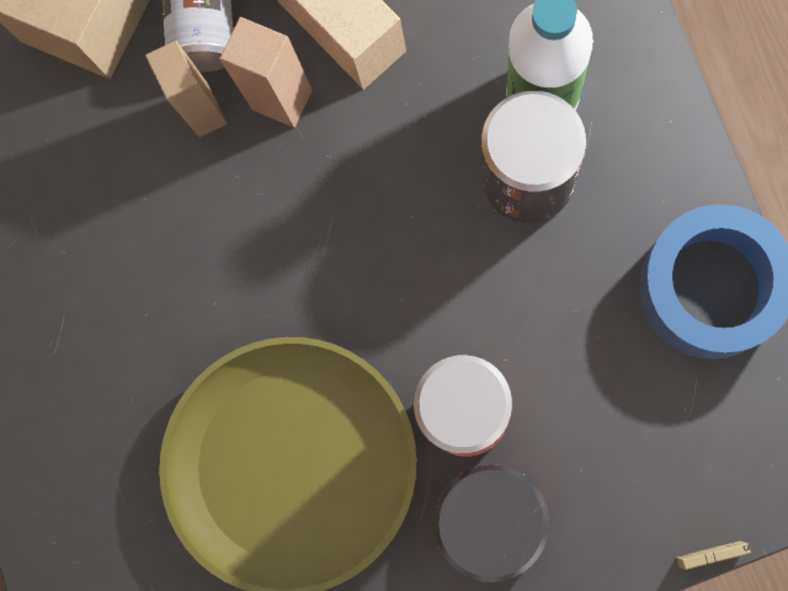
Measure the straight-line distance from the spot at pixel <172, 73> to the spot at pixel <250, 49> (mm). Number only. 64
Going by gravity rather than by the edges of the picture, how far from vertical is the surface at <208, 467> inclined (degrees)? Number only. 90
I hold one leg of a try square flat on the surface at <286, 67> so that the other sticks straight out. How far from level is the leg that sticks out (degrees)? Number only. 0
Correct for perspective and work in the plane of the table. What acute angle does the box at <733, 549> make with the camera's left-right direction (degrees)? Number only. 13
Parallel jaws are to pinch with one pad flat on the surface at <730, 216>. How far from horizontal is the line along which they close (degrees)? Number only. 90
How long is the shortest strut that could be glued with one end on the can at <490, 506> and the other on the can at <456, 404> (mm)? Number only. 9
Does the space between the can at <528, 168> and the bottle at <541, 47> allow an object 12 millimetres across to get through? No
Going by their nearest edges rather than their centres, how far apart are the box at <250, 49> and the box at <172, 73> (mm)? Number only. 23
